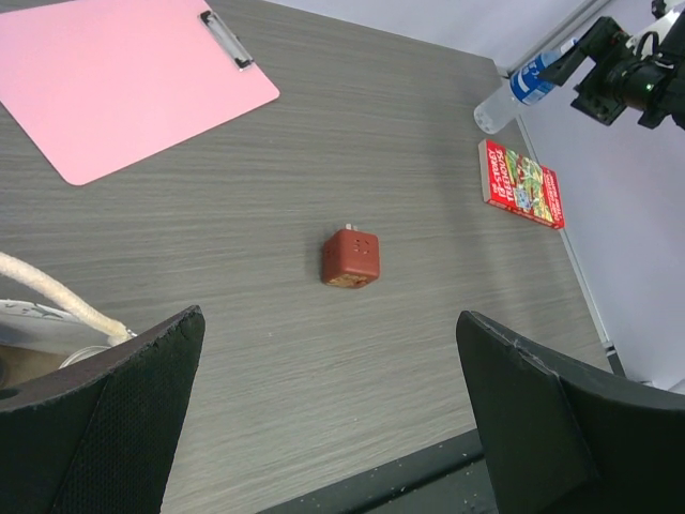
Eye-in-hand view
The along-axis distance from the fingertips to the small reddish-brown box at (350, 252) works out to 9.8 in.
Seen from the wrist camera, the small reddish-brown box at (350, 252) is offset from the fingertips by 0.6 in to the right.
